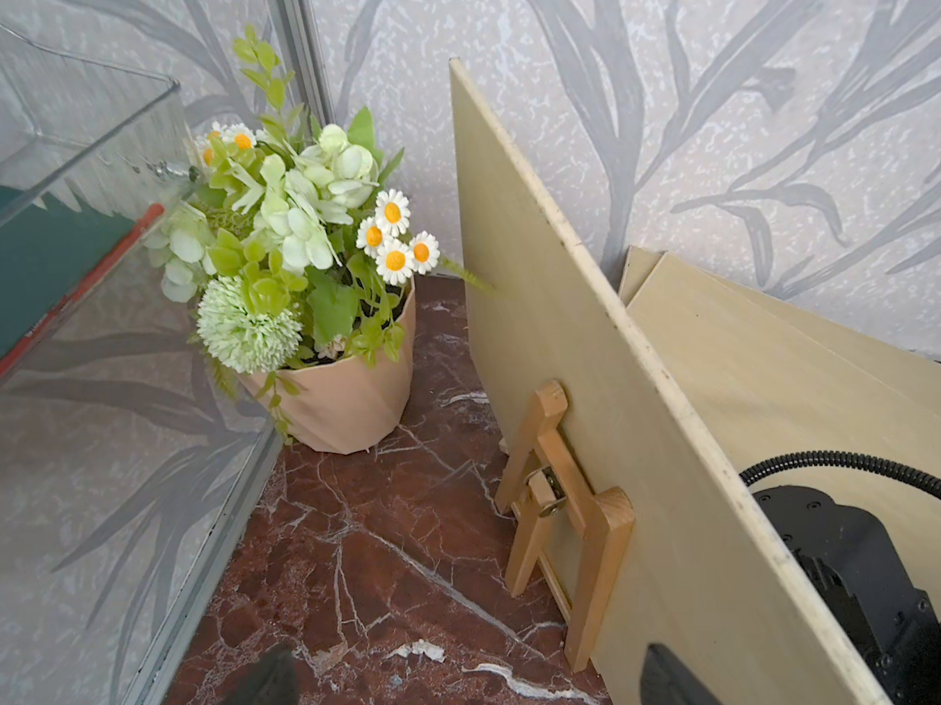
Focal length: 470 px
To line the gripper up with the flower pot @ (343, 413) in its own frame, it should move 12.0 cm to the left and 12.4 cm down.
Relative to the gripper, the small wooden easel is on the right.
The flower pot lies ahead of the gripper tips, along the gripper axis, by 33.6 cm.
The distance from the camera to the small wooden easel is 30.3 cm.
